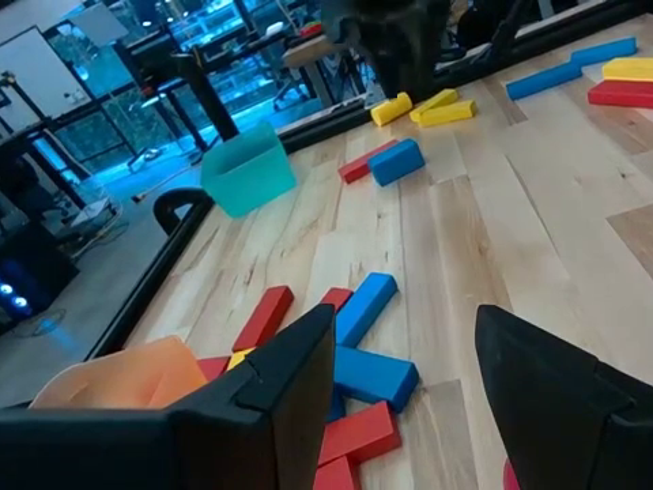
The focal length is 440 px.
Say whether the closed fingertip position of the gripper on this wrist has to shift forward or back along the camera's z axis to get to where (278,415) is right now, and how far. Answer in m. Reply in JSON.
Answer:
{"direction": "back", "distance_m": 0.047}

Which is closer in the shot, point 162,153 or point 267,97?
point 267,97

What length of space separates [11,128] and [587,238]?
4.710 metres

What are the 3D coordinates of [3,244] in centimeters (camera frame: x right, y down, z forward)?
(-228.7, -0.5, 333.6)

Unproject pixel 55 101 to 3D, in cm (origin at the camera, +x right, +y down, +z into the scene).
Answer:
(-231.5, -123.2, 399.4)

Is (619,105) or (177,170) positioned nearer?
(619,105)

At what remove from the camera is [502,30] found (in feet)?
2.141

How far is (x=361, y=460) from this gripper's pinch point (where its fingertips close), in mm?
181

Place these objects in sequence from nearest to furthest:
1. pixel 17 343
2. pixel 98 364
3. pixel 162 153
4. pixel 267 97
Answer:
pixel 98 364, pixel 17 343, pixel 267 97, pixel 162 153

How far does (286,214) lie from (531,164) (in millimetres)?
313

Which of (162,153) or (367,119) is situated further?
(162,153)

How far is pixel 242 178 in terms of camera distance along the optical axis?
0.639 metres

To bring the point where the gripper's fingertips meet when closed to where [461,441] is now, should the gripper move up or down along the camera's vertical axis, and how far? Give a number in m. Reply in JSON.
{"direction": "down", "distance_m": 0.089}

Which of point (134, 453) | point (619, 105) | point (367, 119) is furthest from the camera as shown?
point (367, 119)

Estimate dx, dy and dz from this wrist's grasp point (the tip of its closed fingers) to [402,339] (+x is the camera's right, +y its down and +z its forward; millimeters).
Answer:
(35, 49, 211)

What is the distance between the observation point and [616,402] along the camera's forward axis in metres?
0.057

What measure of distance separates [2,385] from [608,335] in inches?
131.47

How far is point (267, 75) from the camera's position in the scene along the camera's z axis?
157.38 inches

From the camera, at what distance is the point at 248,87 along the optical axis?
403.2 cm

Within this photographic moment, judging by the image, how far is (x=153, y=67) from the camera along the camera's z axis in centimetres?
383.8

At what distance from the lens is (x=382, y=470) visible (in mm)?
246

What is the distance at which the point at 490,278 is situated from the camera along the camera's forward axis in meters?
0.325

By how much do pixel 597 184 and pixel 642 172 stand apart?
0.035m

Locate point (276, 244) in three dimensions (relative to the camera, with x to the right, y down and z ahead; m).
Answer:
(-0.058, -0.001, 0.538)

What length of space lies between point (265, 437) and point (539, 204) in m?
0.370

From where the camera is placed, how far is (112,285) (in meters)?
3.251

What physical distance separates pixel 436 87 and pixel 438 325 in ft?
1.698
